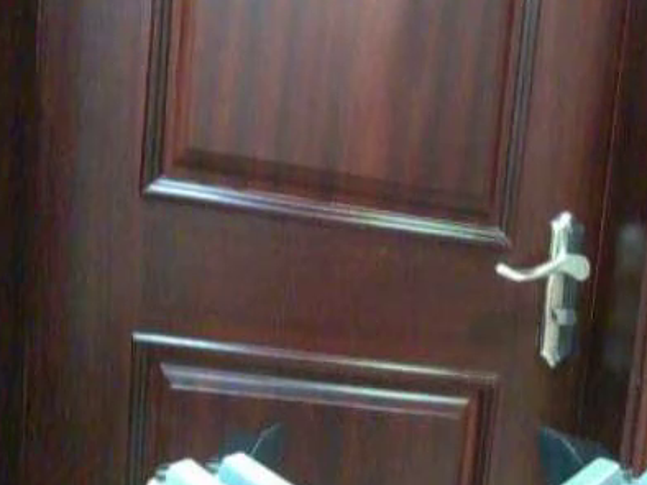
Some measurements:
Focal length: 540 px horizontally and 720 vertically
**Question:** I need to know: is point [340, 291] over 300 millimetres from the camera? Answer yes or no.
**Answer:** Yes.

**Question:** Give me the range from the camera to point [462, 203].
**Answer:** Approximately 675 millimetres.

**Question:** How long would a straight line from point [266, 411] to point [148, 318] be?
**Answer:** Approximately 169 millimetres.

**Question:** How far away does point [110, 234] sit from the point where this was shot?
**Answer:** Approximately 684 millimetres.

**Question:** Please tell me the depth of point [148, 318] as seen from the camera.
**Answer:** Approximately 689 millimetres.

**Question:** What's the camera's distance to point [462, 308]?
**Answer:** Approximately 684 millimetres.

**Question:** What's the range from the camera to point [192, 5]?
**Answer:** Approximately 665 millimetres.

**Question:** What distance separates point [266, 411] from the camera?
**Answer:** Approximately 695 millimetres.

